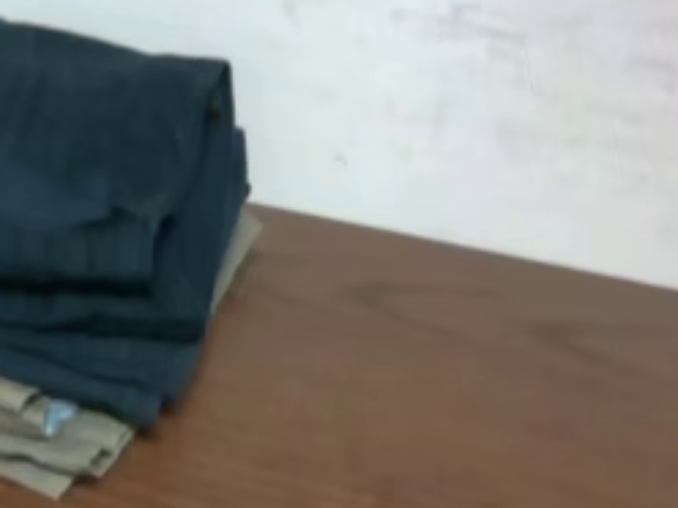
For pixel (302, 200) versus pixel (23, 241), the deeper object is pixel (302, 200).
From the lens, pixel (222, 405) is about 0.405m away.
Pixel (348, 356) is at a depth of 0.469m.
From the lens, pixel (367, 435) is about 0.412m away.
